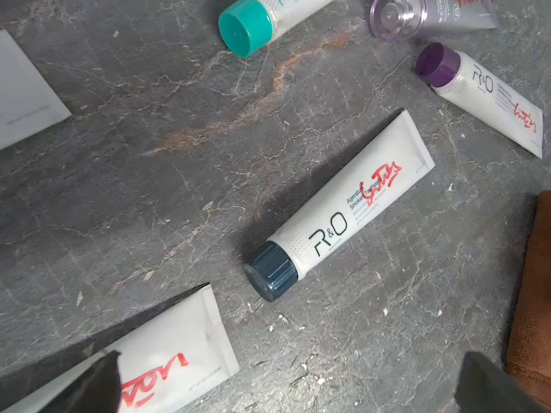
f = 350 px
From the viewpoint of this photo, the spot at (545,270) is 30.6 cm away.
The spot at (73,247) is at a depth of 18.1 cm.
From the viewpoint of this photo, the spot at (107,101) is 18.9 cm away.
